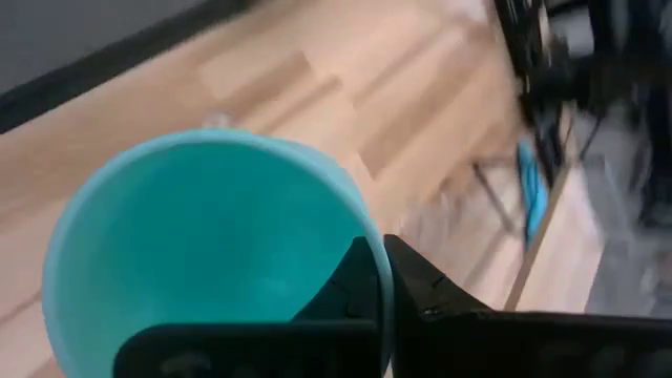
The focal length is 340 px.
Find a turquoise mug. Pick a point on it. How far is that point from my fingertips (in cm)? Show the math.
Where the fingertips would meet: pixel (370, 248), depth ≈ 10.9 cm
Turquoise mug: pixel (208, 227), depth ≈ 13.0 cm
Forward = object depth − fingertip depth = 13.0 − 10.9 = 2.1 cm
Right of the fingertips ≈ -6.0 cm
Down from the fingertips ≈ -0.4 cm
Total distance = √(forward² + right² + down²) = √(2.1² + (-6.0)² + (-0.4)²) = 6.4 cm
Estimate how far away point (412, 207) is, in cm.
47.9
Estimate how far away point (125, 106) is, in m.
0.268
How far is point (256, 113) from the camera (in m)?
0.334
